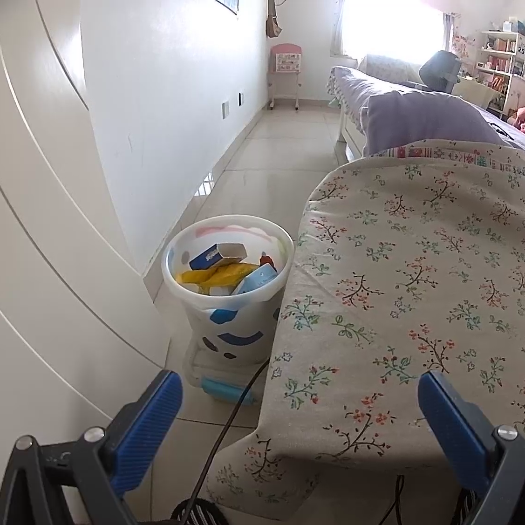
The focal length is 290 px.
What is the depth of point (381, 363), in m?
0.260
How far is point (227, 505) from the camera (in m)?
0.270
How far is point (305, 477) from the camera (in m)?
0.241
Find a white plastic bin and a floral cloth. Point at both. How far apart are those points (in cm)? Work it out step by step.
White plastic bin: at (235, 326), depth ≈ 37.3 cm
Floral cloth: at (439, 255), depth ≈ 37.9 cm
Offset in the image plane ≈ 30.5 cm
Depth offset = 37.9 - 37.3 = 0.6 cm
Total distance = √(offset in the image plane² + depth offset²) = √(30.5² + 0.6²) = 30.5 cm
